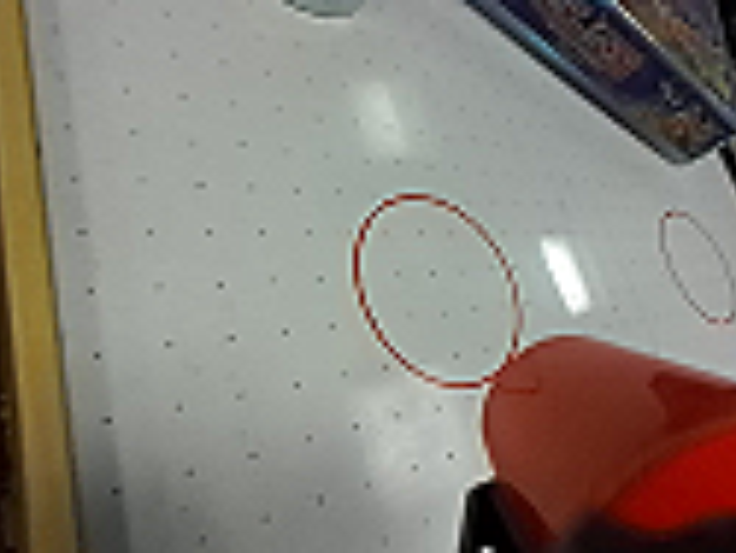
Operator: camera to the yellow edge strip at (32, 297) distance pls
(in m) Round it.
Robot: 0.20 metres
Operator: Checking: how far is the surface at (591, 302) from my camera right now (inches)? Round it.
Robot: 15 inches
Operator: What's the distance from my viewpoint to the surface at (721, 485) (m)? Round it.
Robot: 0.08 metres
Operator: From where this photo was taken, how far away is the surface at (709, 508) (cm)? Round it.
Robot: 8 centimetres
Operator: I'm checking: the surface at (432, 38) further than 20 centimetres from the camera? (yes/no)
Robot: Yes
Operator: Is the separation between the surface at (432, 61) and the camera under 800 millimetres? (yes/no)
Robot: Yes
